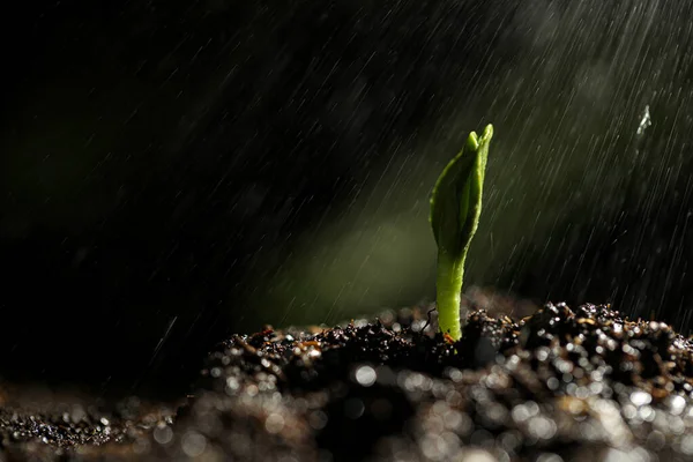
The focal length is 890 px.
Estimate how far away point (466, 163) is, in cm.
17.3
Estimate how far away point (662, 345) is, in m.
0.16
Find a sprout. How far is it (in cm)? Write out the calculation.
Location: (457, 222)
Endpoints: (444, 333), (471, 132)
Span in the image = √((471 − 444)² + (333 − 132)²) = 203 px
True span ≈ 4.0 cm
Depth = focal length × true span ÷ span in the image = 890 × 4.0 ÷ 203 = 17.5 cm
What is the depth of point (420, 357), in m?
0.17
